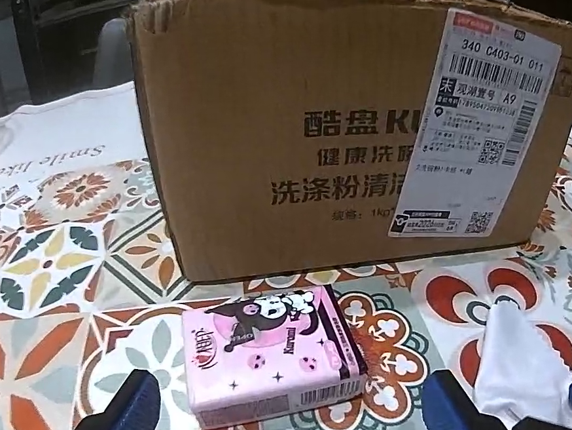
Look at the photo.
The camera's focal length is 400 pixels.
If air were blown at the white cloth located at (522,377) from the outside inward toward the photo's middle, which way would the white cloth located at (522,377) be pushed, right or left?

left

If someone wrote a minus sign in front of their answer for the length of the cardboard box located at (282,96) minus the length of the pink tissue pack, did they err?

yes

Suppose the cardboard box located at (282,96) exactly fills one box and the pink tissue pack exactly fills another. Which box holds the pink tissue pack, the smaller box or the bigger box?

the smaller box

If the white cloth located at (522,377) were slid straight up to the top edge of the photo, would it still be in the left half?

no

